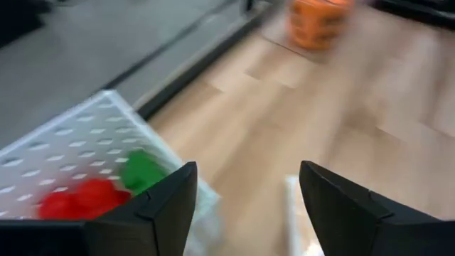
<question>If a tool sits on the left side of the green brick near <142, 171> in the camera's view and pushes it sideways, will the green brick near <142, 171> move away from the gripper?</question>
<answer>no</answer>
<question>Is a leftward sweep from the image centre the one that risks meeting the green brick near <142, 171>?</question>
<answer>yes</answer>
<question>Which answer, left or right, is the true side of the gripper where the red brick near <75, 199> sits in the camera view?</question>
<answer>left</answer>
